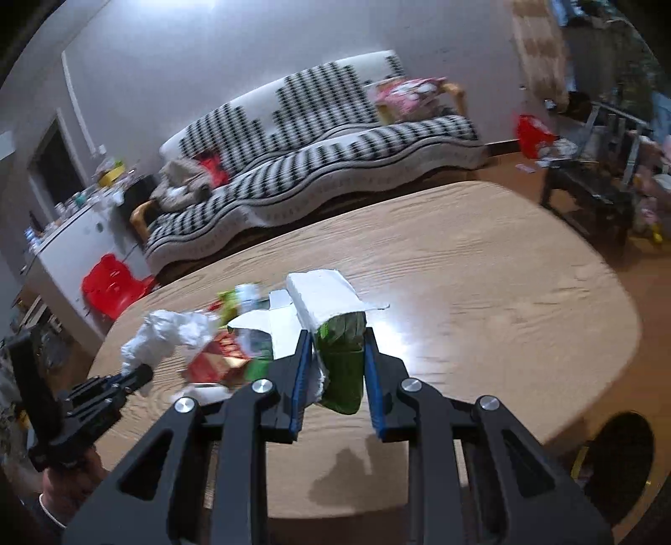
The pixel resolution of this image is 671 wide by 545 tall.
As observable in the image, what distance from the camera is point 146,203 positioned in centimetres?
106.1

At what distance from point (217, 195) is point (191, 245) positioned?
0.830 feet

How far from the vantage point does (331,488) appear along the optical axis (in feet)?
0.589

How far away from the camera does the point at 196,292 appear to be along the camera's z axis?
1.735ft

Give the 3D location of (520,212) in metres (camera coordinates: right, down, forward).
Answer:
(0.343, -0.117, 0.382)

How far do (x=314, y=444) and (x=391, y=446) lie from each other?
0.257ft

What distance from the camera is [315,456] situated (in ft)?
0.689

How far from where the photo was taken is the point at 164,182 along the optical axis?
1.139 metres

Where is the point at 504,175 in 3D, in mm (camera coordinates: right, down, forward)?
(1123, -663, 1366)

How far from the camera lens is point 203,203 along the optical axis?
1.041 m

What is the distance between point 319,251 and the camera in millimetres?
486

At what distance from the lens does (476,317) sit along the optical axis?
27.3cm

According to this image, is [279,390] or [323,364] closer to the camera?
[279,390]

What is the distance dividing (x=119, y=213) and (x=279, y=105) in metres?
1.279

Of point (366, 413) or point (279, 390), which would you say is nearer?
point (279, 390)

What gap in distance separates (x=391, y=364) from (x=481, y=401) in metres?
0.036

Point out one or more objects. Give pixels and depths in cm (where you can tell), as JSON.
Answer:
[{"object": "flattened green-and-white carton", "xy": [336, 331], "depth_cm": 10.7}, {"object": "bin", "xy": [621, 453]}]

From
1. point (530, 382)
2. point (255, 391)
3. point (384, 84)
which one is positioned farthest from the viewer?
point (384, 84)
